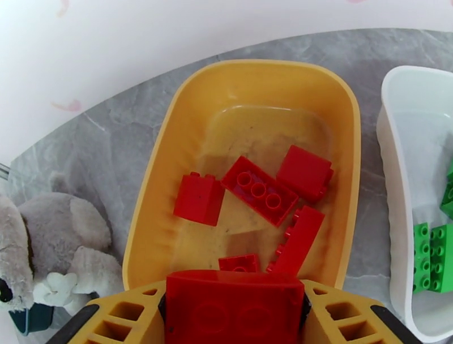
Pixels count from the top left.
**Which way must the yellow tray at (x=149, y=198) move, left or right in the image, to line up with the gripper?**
right

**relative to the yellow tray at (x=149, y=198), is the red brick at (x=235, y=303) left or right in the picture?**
right

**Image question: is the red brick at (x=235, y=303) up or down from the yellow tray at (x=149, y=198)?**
down

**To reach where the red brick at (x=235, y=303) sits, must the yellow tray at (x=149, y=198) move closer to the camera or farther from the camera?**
closer

